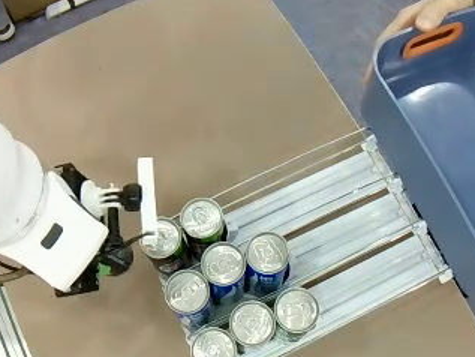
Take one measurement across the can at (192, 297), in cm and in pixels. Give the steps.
True span ≈ 4.8 cm
Opposite edges: (172, 308), (209, 289)
Span in pixels = √((209 − 172)² + (308 − 289)²) = 42 px
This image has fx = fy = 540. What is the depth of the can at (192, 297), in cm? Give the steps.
Distance from the camera = focal length × true span / span in pixels = 540 × 4.8 / 42 = 61.7 cm
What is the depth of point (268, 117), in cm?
82.6
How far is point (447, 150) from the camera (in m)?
0.646
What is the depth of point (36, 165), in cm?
39.0
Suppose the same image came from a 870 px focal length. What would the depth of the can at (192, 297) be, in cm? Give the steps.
Distance from the camera = focal length × true span / span in pixels = 870 × 4.8 / 42 = 99.4 cm
